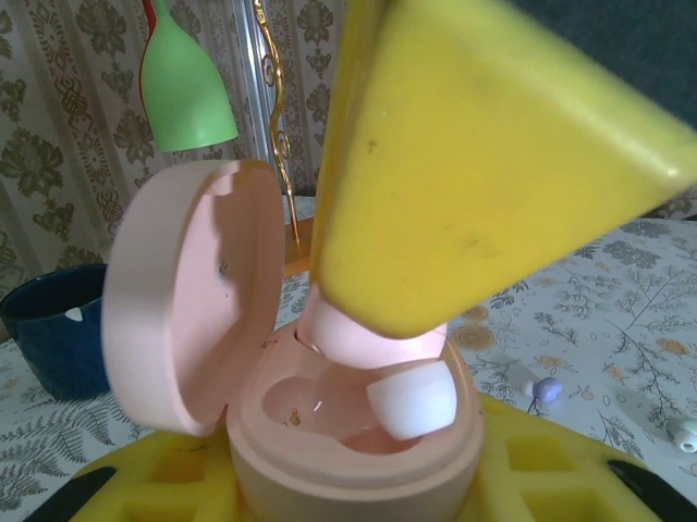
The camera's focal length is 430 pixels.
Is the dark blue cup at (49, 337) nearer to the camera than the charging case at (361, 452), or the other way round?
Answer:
charging case
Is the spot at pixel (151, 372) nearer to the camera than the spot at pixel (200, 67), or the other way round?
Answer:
spot at pixel (151, 372)
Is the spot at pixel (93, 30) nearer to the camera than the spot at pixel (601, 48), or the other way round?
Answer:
spot at pixel (601, 48)
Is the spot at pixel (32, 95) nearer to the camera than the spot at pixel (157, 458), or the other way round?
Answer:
spot at pixel (157, 458)
